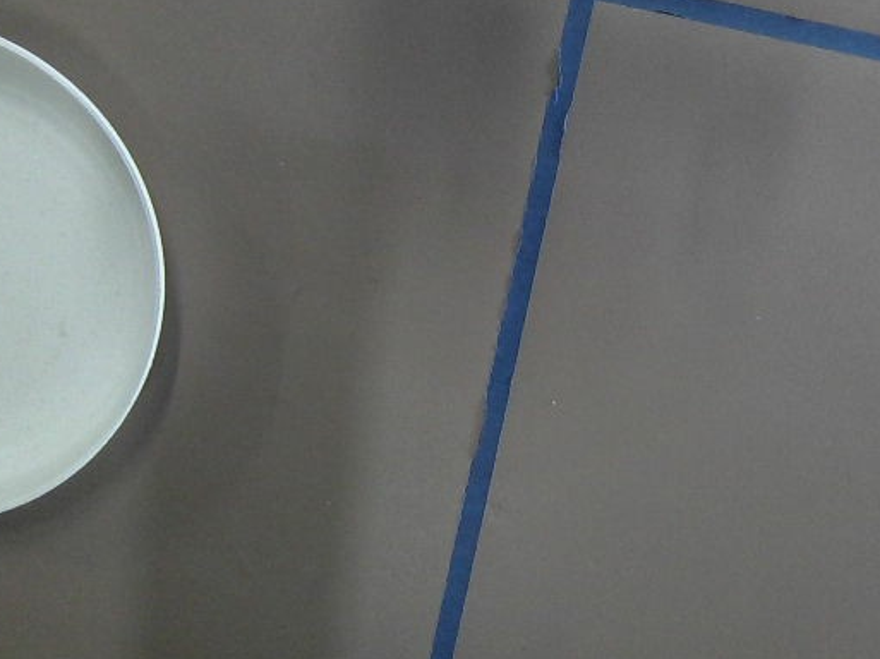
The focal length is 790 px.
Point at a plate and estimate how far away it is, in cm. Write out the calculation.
Location: (55, 258)
Edge pixels: (55, 71), (55, 486)
Size in the image = 486 - 71 = 415 px
True size: about 17.0 cm
Distance = focal length * true size / size in the image = 790 * 17.0 / 415 = 32.4 cm
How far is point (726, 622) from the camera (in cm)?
35.8
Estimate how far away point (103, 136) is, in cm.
32.5
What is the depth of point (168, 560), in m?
0.354
